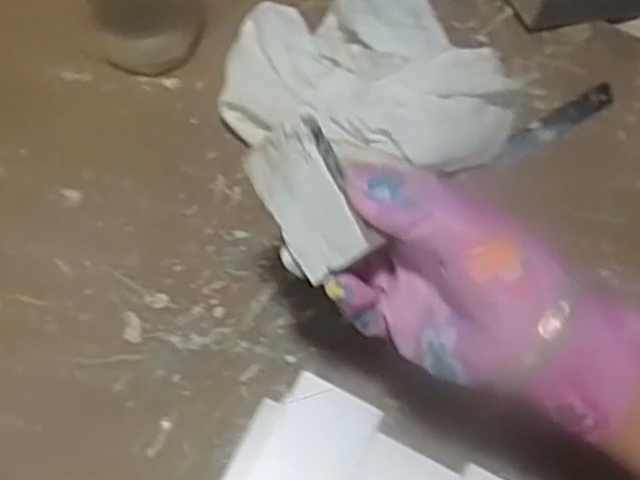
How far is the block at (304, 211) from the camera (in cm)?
35.3
